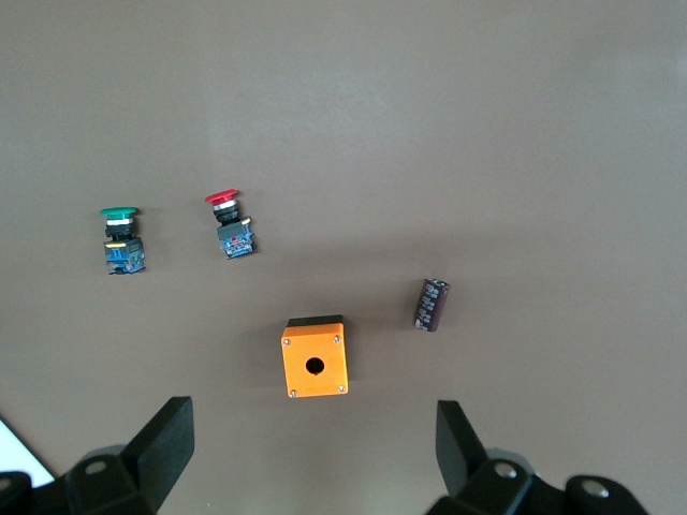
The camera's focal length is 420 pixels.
Measured against the claw, the orange box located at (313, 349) lies left.
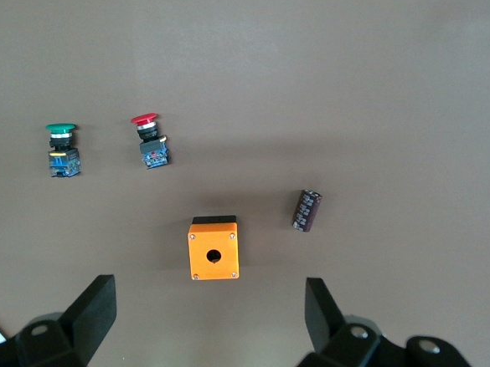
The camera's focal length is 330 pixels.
Measured against the claw, the orange box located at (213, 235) lies left.
